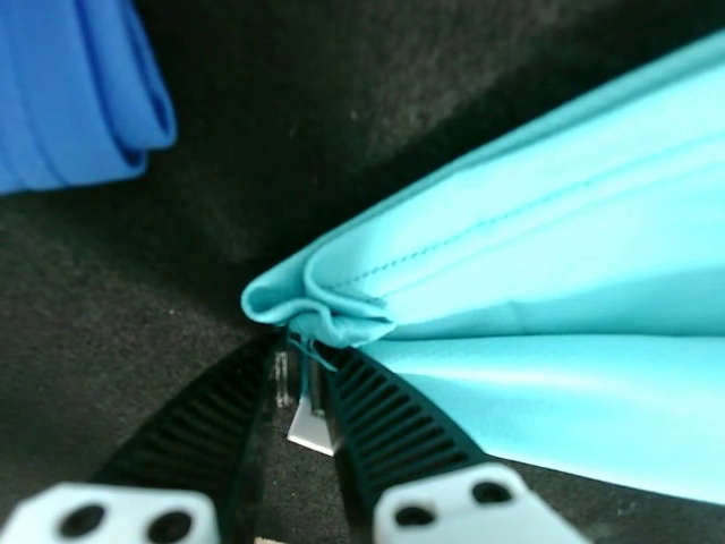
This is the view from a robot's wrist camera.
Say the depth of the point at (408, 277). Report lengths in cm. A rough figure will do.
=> 12 centimetres
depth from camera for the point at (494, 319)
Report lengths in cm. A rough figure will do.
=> 13 centimetres
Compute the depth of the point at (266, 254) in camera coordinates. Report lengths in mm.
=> 126 millimetres
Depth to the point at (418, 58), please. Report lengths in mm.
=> 100 millimetres
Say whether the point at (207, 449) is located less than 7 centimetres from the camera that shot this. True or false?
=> false
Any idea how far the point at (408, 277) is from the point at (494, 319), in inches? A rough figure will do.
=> 1 inch
